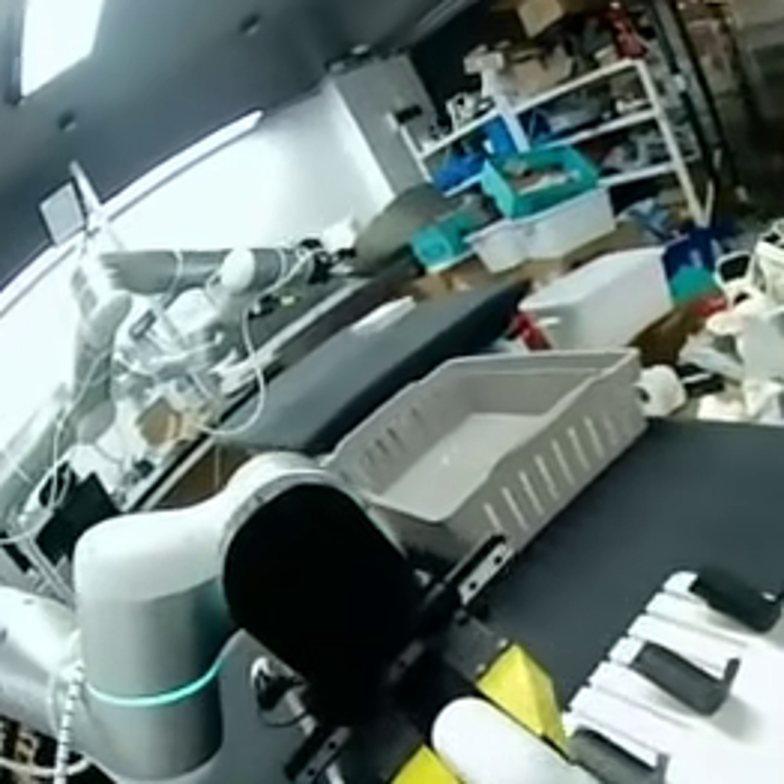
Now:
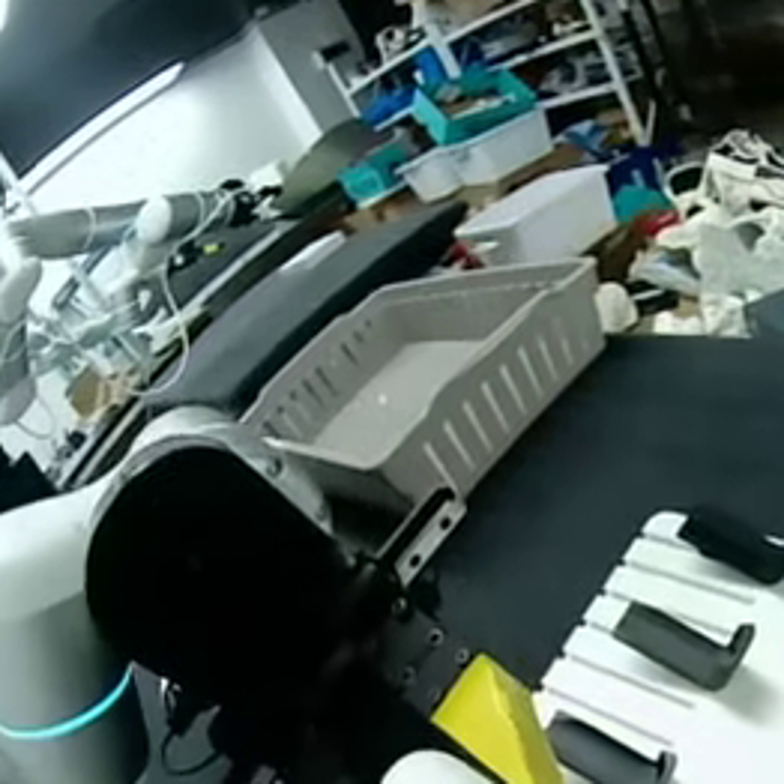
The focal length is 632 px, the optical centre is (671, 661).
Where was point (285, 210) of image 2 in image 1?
[358, 268]
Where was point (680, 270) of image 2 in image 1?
[726, 356]
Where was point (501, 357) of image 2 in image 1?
[553, 433]
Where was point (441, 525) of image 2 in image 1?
[494, 561]
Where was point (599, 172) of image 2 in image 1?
[657, 254]
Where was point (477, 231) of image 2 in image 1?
[540, 306]
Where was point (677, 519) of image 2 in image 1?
[689, 577]
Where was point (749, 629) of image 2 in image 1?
[736, 663]
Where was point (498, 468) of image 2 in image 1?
[546, 530]
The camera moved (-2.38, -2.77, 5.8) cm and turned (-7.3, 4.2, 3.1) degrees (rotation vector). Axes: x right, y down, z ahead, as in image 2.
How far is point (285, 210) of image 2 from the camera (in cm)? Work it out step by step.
In image 1: (358, 268)
Lens distortion: too large to triangulate
Estimated depth ≈ 262.4 cm
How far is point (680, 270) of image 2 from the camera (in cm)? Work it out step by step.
In image 1: (726, 356)
Lens distortion: too large to triangulate
Estimated depth ≈ 92.3 cm
